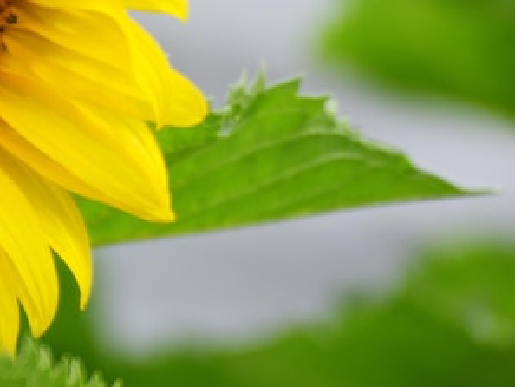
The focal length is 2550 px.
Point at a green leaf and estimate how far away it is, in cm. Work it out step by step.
Pixel: (269, 169)
Edges: (82, 203), (463, 193)
Size in the image = sqrt((463 - 82)^2 + (203 - 193)^2) = 381 px
Actual size ≈ 13.5 cm
Depth = focal length * actual size / size in the image = 2550 * 13.5 / 381 = 90.4 cm
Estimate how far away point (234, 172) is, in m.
0.895
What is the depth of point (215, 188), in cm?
90.1
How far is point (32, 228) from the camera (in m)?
0.823
